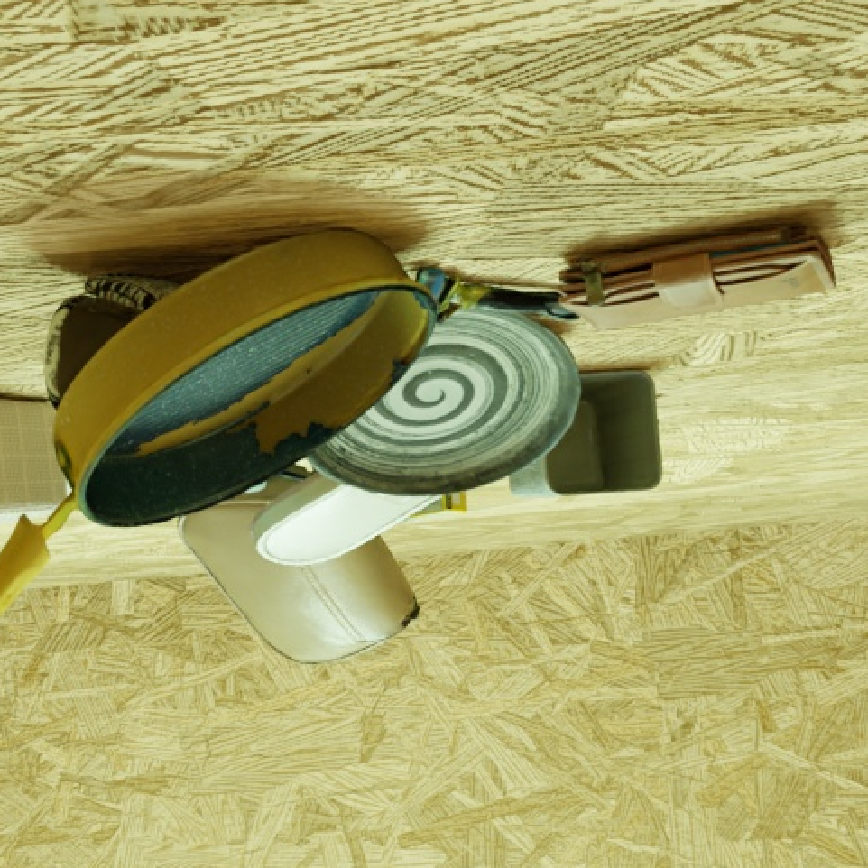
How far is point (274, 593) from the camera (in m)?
1.278
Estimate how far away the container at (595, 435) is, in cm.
125.6
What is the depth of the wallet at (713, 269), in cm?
86.0
